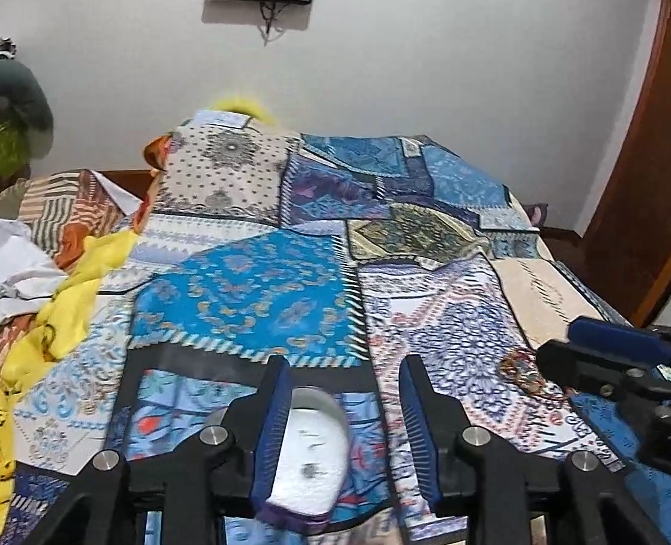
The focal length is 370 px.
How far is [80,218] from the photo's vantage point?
774mm

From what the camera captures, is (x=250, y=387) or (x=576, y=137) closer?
(x=250, y=387)

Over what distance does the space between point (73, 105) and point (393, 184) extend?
141.9cm

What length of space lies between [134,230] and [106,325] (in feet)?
1.04

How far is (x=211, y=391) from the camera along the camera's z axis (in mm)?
270

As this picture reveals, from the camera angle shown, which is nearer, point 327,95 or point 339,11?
point 339,11

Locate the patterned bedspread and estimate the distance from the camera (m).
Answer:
(250,295), 0.366 m

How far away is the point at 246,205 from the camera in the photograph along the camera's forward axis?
60.1 cm

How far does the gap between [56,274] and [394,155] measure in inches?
31.74

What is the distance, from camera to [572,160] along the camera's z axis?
175.3 centimetres

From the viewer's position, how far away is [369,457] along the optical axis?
24.4 cm

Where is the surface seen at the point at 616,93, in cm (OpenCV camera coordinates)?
(163.1, -105.2, 149.7)

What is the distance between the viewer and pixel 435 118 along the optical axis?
5.018 feet

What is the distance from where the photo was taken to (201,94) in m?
1.30

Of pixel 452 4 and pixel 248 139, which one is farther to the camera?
pixel 452 4

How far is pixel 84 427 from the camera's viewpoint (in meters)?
0.24

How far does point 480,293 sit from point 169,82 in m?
1.44

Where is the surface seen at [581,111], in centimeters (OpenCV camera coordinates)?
(135.1, -89.2, 156.2)
